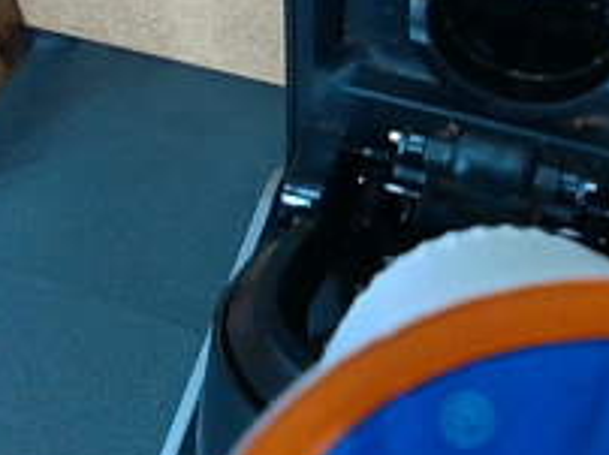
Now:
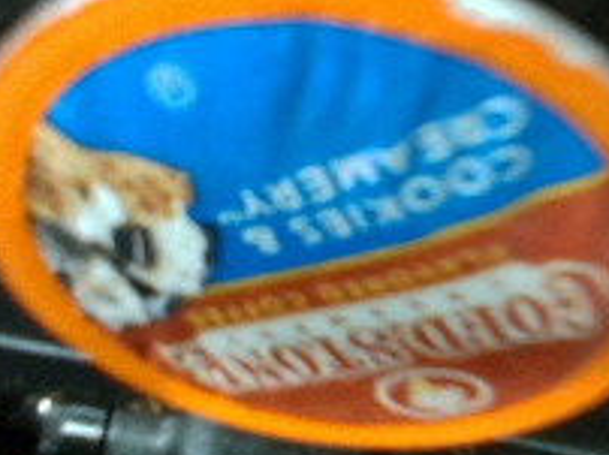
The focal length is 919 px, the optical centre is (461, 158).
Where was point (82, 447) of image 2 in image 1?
[414, 155]
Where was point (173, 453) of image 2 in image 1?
[452, 157]
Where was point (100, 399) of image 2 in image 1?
[424, 131]
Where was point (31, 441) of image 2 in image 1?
[389, 159]
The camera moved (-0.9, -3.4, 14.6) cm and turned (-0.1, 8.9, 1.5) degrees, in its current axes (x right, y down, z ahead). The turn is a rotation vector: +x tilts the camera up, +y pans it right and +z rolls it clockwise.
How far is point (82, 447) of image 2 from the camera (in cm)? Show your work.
In image 1: (414, 155)
Lens distortion: small
Without the rotation = (414, 155) rotated by (0.1, -8.9, -1.5) degrees = (268, 156)
Disparity in y = 156 - 447 = -291 px
Pixels from centre = 156 - 158 = -2 px
Depth = (focal length * move down - pixels from centre * move ahead) / disparity = (919 * (-3.4) - (-2) * 14.6) / (-291) = (-3124.6 - (-29.2)) / (-291) = -3095.4 / (-291) = 10.6 cm
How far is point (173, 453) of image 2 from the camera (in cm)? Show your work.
In image 1: (452, 157)
Lens distortion: small
Without the rotation = (452, 157) rotated by (0.1, -8.9, -1.5) degrees = (308, 157)
Disparity in y = 157 - 453 = -296 px
Pixels from centre = 157 - 158 = -1 px
Depth = (focal length * move down - pixels from centre * move ahead) / disparity = (919 * (-3.4) - (-1) * 14.6) / (-296) = (-3124.6 - (-14.6)) / (-296) = -3110 / (-296) = 10.5 cm
